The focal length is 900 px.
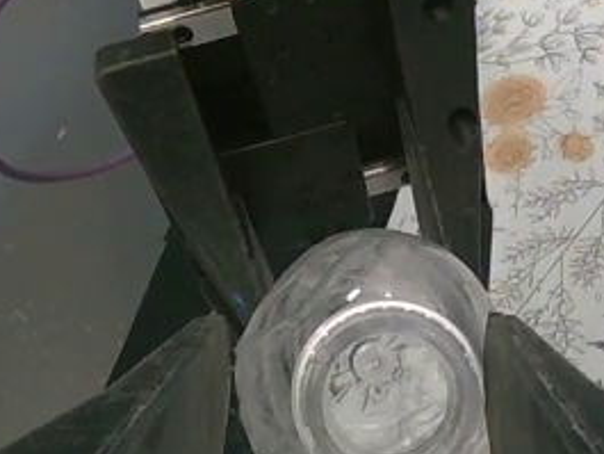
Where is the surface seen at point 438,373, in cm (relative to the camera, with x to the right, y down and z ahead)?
(2.3, 2.5, 15.2)

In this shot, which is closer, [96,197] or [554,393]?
[554,393]

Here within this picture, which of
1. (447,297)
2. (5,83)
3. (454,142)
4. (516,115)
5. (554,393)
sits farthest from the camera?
(5,83)

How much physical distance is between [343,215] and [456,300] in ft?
0.42

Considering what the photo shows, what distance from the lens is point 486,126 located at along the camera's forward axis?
0.54m

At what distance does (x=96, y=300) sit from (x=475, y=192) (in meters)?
0.39

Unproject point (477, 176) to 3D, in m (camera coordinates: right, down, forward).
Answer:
(0.047, -0.013, 0.238)

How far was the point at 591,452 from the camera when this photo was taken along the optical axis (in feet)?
0.28

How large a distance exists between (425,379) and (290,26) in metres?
0.12

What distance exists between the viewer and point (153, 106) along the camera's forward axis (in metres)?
0.23

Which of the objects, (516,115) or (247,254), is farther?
(516,115)

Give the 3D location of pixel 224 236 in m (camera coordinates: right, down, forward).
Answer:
(-0.020, 0.002, 0.240)

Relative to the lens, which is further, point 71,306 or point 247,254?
point 71,306

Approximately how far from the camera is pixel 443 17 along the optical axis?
0.731ft

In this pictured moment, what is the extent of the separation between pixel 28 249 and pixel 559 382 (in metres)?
0.57

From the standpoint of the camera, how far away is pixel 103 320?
22.53 inches

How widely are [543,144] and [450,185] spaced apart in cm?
29.7

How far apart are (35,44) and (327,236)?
21.85 inches

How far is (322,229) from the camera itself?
0.29m

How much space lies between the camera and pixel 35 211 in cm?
65.7

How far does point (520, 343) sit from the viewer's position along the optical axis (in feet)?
0.40

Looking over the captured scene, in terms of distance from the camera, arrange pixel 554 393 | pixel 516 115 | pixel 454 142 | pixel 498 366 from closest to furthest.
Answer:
pixel 554 393 → pixel 498 366 → pixel 454 142 → pixel 516 115

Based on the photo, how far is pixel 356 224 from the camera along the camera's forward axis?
294 mm
